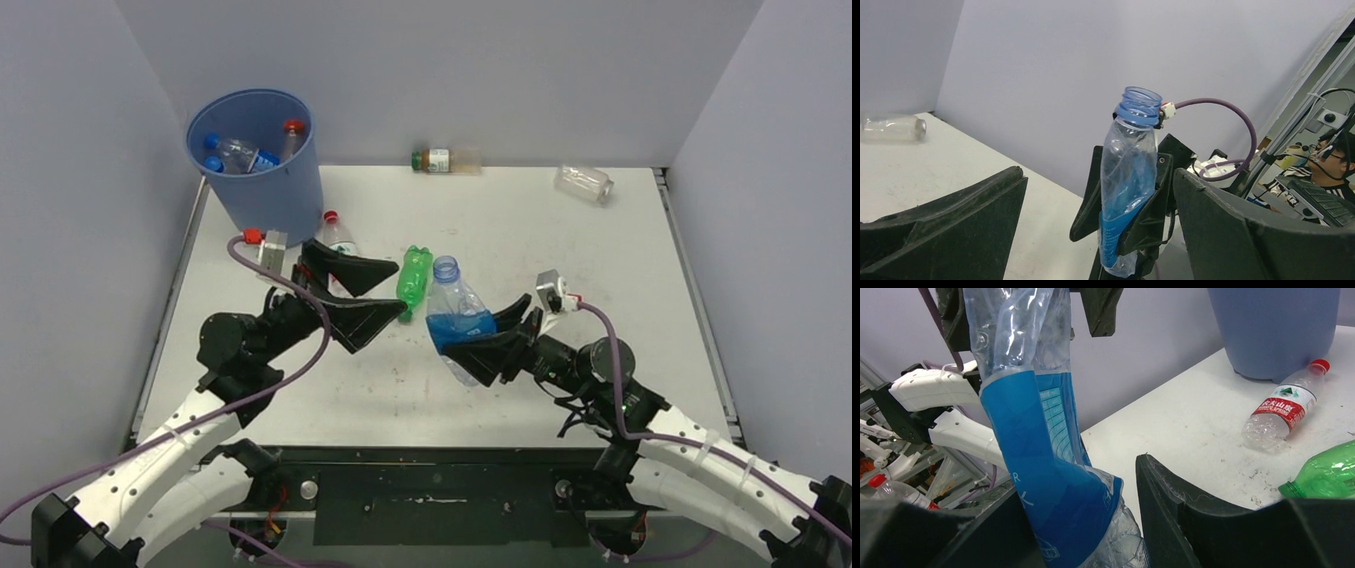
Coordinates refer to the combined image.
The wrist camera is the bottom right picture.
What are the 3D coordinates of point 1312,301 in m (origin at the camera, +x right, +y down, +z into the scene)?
(0.361, -0.220, 0.436)

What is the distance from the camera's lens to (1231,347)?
0.580m

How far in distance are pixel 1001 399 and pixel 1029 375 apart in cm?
1.1

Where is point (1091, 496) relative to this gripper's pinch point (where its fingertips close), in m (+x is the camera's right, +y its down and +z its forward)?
(-0.002, 0.006, -0.060)

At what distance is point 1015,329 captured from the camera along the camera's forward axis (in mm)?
84

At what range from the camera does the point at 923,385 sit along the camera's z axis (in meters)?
0.391

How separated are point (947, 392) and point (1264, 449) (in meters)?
0.544

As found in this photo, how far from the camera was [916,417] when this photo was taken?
436 mm

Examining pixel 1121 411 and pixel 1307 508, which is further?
pixel 1121 411

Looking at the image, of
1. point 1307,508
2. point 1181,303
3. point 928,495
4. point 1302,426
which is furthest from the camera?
point 928,495

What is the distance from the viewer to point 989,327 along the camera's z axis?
84mm

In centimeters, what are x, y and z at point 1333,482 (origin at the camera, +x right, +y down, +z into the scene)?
(29.6, 7.1, 32.5)

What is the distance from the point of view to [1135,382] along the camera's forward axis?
2.642 ft

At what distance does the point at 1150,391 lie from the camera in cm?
78.3

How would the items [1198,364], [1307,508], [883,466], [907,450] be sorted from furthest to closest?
[907,450] > [883,466] > [1198,364] > [1307,508]

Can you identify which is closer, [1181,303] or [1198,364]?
[1181,303]

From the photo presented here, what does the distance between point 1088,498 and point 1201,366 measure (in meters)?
0.762

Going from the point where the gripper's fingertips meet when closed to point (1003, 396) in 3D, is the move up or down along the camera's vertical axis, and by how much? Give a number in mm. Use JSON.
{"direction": "up", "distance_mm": 28}

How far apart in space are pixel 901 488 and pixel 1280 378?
952 mm

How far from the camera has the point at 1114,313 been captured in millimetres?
202

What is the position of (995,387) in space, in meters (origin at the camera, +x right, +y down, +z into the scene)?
(-0.033, -0.012, 0.076)

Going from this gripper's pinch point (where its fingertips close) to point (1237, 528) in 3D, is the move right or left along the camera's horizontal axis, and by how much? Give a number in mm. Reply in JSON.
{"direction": "right", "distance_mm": 26}

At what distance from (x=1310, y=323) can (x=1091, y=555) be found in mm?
579

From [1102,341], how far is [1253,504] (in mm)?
546

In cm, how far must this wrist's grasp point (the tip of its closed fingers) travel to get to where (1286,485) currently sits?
34.5

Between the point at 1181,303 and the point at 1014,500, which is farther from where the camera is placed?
the point at 1181,303

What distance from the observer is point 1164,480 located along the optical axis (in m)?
0.099
